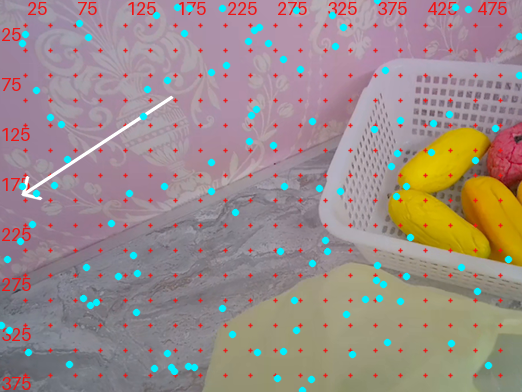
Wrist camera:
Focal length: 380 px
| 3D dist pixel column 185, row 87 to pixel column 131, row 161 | 118 millimeters. |
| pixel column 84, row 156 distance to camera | 511 millimeters. |
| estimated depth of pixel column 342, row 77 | 533 millimeters. |
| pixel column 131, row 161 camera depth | 530 millimeters. |
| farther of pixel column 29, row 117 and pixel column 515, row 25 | Pixel column 515, row 25. |
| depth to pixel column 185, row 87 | 486 millimeters. |
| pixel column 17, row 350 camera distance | 500 millimeters. |
